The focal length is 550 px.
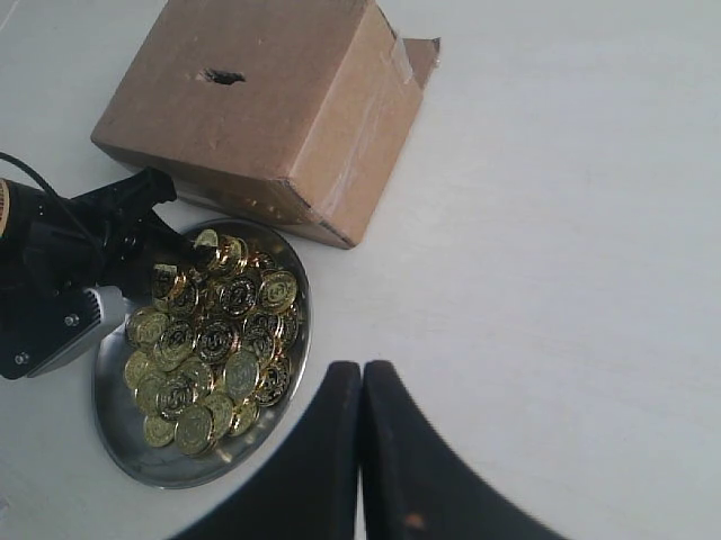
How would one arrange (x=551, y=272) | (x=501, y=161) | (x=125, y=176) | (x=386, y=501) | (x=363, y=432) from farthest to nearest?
(x=125, y=176), (x=501, y=161), (x=551, y=272), (x=363, y=432), (x=386, y=501)

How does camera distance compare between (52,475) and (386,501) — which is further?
(52,475)

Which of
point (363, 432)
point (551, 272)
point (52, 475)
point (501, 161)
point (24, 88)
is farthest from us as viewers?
point (24, 88)

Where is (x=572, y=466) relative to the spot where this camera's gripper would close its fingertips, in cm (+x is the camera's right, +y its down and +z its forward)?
(11.7, 8.7, 18.5)

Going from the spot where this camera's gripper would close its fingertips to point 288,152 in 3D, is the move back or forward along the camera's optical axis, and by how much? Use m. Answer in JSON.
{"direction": "forward", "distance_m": 0.211}

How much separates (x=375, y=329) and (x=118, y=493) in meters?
0.23

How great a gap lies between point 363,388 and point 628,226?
29.4cm

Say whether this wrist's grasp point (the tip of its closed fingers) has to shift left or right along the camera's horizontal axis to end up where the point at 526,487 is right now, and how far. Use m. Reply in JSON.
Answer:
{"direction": "right", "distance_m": 0.093}

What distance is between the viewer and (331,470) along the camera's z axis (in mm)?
75

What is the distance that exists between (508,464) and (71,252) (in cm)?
27.5

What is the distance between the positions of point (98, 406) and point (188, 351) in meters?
0.09

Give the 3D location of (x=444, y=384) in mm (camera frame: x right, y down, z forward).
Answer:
(54, 86, 351)

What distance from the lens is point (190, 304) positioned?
443mm

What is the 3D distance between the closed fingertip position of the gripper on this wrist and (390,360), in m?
0.26

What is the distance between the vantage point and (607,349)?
1.049 ft

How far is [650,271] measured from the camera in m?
0.33

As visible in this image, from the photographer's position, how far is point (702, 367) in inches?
11.73

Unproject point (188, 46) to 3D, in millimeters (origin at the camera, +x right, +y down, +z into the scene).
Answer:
(-127, -151, 416)

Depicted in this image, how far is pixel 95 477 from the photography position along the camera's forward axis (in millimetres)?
437

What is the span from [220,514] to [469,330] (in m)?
0.31

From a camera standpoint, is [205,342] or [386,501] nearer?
[386,501]

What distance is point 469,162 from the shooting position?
0.41 m

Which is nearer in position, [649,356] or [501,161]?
[649,356]

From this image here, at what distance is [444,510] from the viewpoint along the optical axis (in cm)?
6.6

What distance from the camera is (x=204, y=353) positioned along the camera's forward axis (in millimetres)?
419

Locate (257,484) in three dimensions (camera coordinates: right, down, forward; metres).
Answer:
(-0.013, 0.030, 0.072)

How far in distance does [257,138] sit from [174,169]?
82 mm
